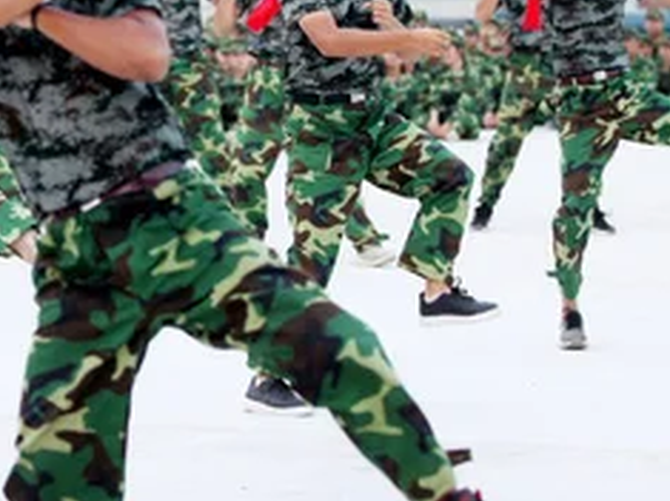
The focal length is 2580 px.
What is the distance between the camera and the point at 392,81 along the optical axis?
31474 millimetres

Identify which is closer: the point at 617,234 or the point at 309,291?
the point at 309,291

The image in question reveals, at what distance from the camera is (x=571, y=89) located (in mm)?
11549

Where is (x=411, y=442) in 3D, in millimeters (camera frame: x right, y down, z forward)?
(158, 395, 5301)

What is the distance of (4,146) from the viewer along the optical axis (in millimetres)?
5690

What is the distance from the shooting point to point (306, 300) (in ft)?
17.7

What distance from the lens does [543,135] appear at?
32845 millimetres

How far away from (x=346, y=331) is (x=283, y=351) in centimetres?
14

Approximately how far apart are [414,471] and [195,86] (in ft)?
41.6

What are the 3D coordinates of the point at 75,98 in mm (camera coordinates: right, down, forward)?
(-557, -327, 5539)

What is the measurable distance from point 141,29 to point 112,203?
38 cm

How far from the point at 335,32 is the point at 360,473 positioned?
200 cm

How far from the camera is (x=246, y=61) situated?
30748mm

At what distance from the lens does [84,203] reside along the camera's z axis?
218 inches

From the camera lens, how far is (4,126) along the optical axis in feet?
18.6

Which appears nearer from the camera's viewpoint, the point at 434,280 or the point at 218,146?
the point at 434,280

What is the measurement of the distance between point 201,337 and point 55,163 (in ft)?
1.60

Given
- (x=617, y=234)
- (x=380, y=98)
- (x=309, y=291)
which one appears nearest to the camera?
(x=309, y=291)

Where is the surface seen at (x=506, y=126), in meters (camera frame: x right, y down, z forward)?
(1.18, -0.85, 17.77)

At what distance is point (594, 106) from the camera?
1151 centimetres

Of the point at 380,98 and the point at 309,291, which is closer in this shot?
the point at 309,291

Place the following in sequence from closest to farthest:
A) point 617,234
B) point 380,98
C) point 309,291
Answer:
point 309,291
point 380,98
point 617,234

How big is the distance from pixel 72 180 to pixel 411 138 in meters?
4.50
